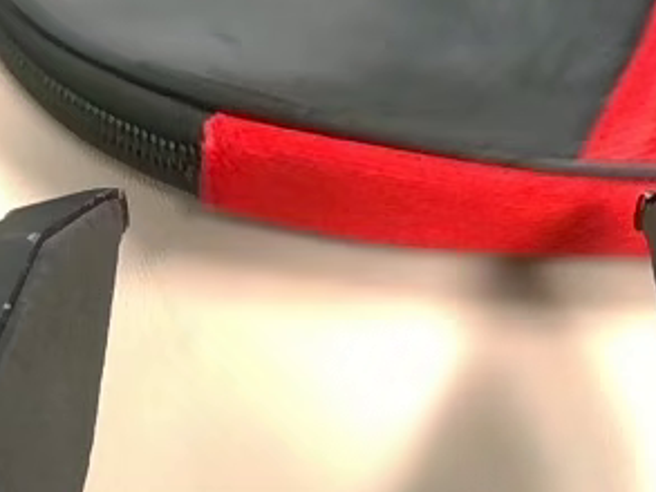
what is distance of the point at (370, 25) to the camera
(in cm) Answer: Close to 12.8 centimetres.
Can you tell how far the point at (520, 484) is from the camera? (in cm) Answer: Estimated at 11.5 centimetres.
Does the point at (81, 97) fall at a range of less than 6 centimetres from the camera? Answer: No.
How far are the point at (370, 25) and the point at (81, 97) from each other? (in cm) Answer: It comes to 4.3 centimetres.
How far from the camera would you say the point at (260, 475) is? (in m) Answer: I'd say 0.113 metres.
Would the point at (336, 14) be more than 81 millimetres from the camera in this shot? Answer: Yes.
